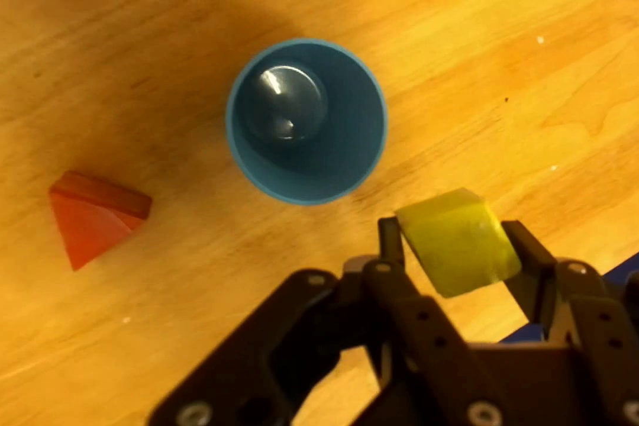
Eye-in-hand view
[request] From the camera's view, does putting your hand on the left side of the cup and pushing move the cup toward the yellow block located at (462, 245)?
[reply] Yes.
[request] Does the yellow block located at (462, 245) fail to be nearer the lens than the cup?
[reply] No.
[request] After rotating the photo 90 degrees clockwise, is the red wedge-like block located at (96, 219) higher or lower than the cup?
[reply] Higher.
[request] A curtain is raised over the photo from its bottom edge. Which of the cup or the yellow block located at (462, 245) gets covered first?
[reply] The yellow block.
[request] First claim: the red wedge-like block located at (96, 219) is nearer the camera than the yellow block located at (462, 245). Second claim: the yellow block located at (462, 245) is nearer the camera than the red wedge-like block located at (96, 219). Which is true, the first claim or the second claim?
[reply] The second claim.
[request] In this photo, which edge of the yellow block located at (462, 245) faces toward the red wedge-like block located at (96, 219): right or left?
[reply] Left.
